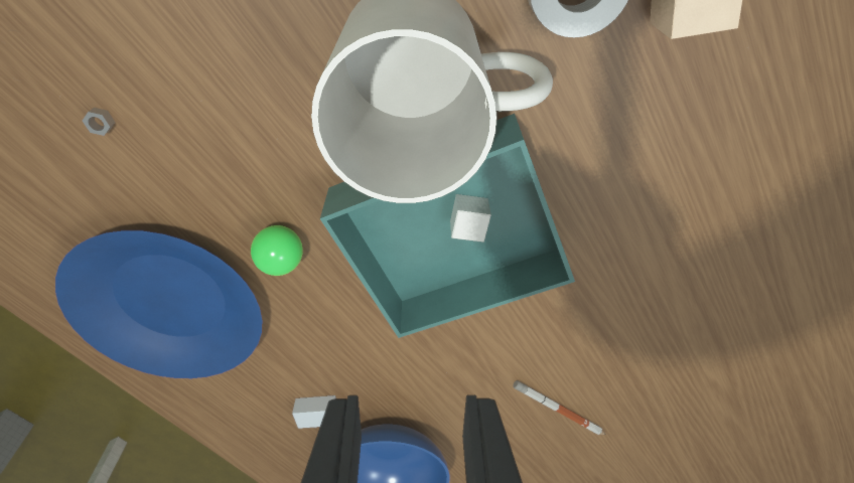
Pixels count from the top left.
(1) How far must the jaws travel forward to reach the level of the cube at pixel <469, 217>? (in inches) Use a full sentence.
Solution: To be level with the cube at pixel <469, 217>, the gripper must still advance 10.4 in.
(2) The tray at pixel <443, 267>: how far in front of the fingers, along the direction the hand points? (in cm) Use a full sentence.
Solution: The fingertips would come level with the tray at pixel <443, 267> after a forward move of 28.9 cm.
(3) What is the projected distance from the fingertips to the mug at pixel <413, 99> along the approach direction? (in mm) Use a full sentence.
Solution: The remaining forward travel before the fingers are even with the mug at pixel <413, 99> is 289 mm.
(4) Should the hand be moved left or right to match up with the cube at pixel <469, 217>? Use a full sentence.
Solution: To grasp the cube at pixel <469, 217>, the jaws have to slide right.
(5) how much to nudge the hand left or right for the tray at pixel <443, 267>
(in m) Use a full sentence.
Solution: Taken left-right from the claw, the tray at pixel <443, 267> is located 0.023 m to the right.
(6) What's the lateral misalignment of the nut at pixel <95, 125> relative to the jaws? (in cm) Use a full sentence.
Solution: The lateral shift required before the jaws line up with the nut at pixel <95, 125> is 22.8 cm to the left.
